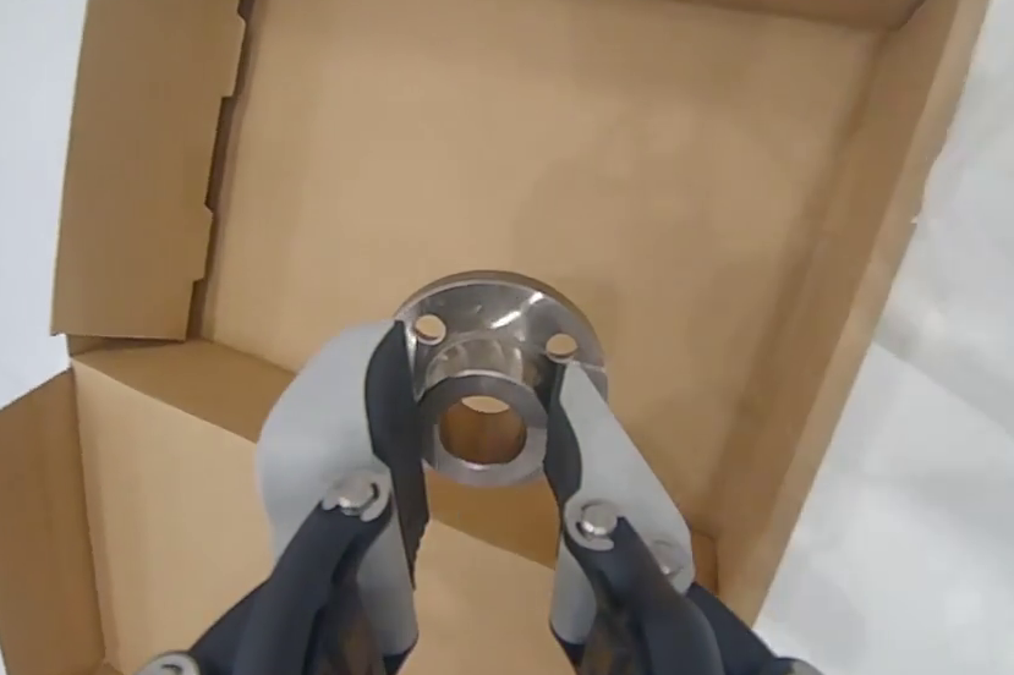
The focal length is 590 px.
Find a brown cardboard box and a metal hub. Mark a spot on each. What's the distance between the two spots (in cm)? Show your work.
Brown cardboard box: pixel (688, 108), depth ≈ 21.8 cm
Metal hub: pixel (487, 336), depth ≈ 13.1 cm
Offset across the image ≈ 12.4 cm
Depth offset = 21.8 - 13.1 = 8.7 cm
Distance = sqrt(offset across the image^2 + depth offset^2) = sqrt(12.4^2 + 8.7^2) = 15.1 cm
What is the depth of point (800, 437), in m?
0.167
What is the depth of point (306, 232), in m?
0.285
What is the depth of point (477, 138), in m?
0.248
